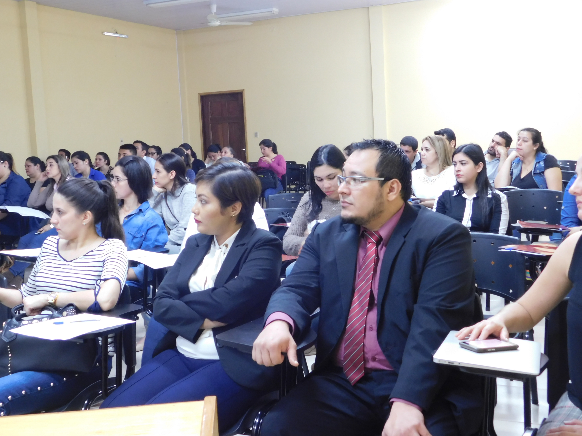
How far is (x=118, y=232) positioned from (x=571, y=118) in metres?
8.52

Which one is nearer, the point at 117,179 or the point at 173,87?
the point at 117,179

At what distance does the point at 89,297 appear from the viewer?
219 cm

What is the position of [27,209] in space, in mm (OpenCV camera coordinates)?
(-2057, -64, 4574)

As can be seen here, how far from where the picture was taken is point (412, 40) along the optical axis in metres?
10.0

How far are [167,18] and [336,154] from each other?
27.4ft

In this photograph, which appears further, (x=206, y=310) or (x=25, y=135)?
(x=25, y=135)

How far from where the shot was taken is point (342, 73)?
10.6 meters

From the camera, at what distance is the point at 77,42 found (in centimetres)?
970

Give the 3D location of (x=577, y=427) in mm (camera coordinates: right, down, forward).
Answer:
(681, 499, 1435)

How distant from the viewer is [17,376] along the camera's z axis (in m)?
1.87

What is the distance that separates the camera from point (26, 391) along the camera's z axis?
1.85m

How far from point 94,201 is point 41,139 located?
733 centimetres

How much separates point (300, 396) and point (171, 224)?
2.78 m

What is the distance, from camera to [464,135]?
9.81 meters

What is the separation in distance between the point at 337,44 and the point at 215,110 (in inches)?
113

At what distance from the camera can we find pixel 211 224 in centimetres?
213

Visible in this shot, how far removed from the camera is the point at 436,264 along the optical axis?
1.69 meters

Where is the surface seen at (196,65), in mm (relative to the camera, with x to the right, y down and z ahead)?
(-1901, -3083, 11820)

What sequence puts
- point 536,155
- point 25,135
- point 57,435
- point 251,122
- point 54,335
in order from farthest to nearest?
1. point 251,122
2. point 25,135
3. point 536,155
4. point 54,335
5. point 57,435

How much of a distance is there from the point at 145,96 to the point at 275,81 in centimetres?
248

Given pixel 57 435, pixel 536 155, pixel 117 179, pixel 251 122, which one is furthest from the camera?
pixel 251 122

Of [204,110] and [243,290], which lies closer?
[243,290]
